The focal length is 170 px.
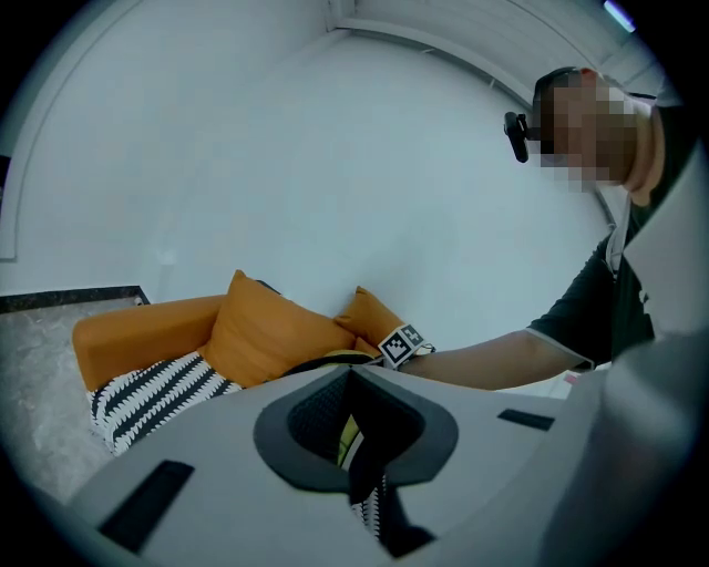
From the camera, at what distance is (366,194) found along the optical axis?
0.686 meters

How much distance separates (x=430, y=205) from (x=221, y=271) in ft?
3.519

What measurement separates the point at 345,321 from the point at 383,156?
75.9 cm

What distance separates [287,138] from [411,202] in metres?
0.712

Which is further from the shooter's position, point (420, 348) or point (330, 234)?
point (330, 234)

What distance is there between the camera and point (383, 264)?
70.7 centimetres

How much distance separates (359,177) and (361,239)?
0.291 meters

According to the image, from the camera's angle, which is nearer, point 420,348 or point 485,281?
point 420,348

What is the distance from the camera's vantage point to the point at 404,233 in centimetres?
69.4

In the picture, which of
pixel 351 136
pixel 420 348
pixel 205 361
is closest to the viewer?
pixel 420 348

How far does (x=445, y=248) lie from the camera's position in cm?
69.0

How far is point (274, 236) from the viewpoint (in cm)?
71.1

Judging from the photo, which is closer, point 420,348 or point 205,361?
point 420,348

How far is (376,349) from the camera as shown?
582 mm

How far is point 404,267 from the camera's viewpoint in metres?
0.705

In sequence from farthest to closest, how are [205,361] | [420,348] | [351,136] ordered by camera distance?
[351,136] > [205,361] > [420,348]

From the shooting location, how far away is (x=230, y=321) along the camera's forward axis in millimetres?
491

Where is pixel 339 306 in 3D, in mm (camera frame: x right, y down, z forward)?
(-59, 99, 724)

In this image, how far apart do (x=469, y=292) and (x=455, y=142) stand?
79.2 centimetres

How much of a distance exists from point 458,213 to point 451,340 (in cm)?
61.0

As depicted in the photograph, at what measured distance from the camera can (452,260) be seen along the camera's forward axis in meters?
0.693

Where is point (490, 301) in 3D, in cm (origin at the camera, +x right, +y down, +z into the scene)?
(68.5, 9.1, 69.4)

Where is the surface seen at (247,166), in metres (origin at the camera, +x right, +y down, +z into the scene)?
(-0.552, -0.615, 0.684)
